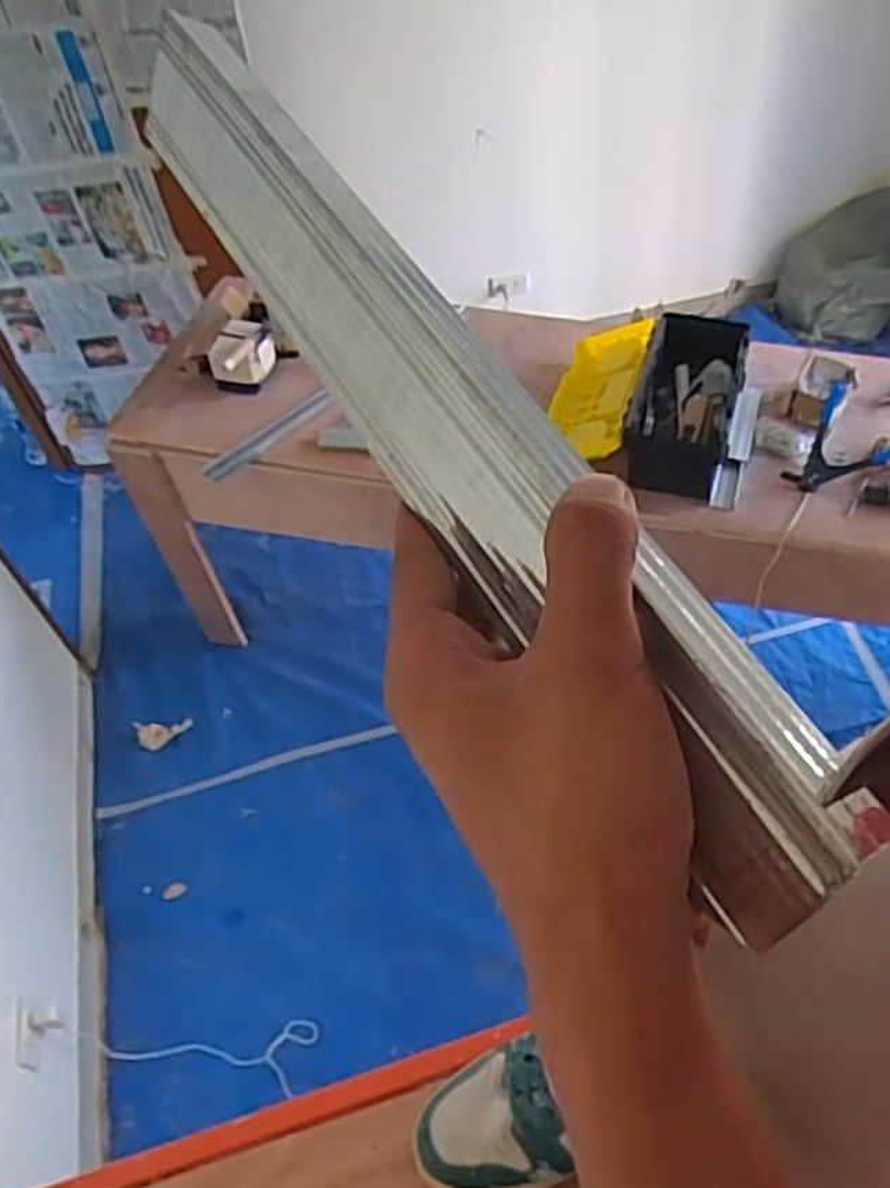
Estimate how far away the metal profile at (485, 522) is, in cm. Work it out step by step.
Opposite edges: (166, 14), (822, 900)
True size ≈ 34.1 cm
Apparent size = sqrt((822 - 166)^2 + (900 - 14)^2) = 1102 px
Focal length ≈ 920 px
Distance from the camera = focal length * true size / apparent size = 920 * 34.1 / 1102 = 28.5 cm
